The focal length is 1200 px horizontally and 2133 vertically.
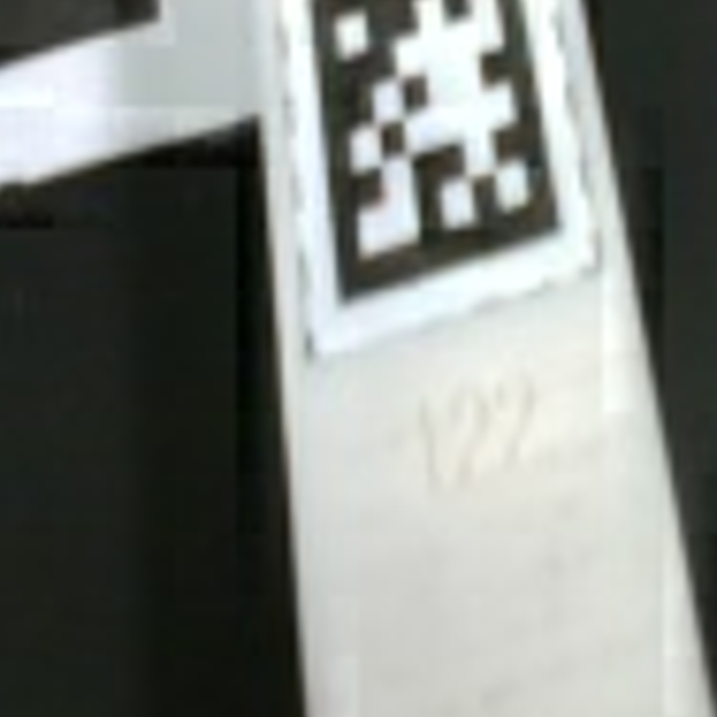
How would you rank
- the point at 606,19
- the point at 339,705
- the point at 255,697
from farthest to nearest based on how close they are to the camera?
the point at 606,19 > the point at 255,697 > the point at 339,705

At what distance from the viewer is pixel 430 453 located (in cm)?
9.8

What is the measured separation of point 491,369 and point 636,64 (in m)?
0.055

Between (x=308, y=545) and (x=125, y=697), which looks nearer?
(x=308, y=545)

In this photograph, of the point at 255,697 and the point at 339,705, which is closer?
the point at 339,705

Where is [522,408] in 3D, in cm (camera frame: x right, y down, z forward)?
(1.3, 0.2, 9.8)

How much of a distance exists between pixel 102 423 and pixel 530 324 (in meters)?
0.057

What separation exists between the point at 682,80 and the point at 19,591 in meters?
0.082

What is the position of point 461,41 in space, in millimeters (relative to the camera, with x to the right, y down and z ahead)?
(9, -16, 109)

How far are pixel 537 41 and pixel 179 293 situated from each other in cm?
5.0

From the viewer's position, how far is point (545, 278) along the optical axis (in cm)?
10.1

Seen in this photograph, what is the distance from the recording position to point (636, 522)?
94 millimetres

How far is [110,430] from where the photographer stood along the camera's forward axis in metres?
0.137

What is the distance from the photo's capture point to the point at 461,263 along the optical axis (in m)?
0.102

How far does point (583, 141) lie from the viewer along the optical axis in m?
0.105

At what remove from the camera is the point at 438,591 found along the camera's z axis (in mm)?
94

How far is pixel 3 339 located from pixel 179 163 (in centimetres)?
2.2

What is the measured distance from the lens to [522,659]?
92 mm

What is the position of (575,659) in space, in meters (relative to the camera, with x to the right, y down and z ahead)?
(0.017, 0.013, 0.091)

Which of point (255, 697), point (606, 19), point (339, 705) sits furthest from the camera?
point (606, 19)

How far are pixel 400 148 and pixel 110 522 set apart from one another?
0.045m

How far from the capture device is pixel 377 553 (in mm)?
96
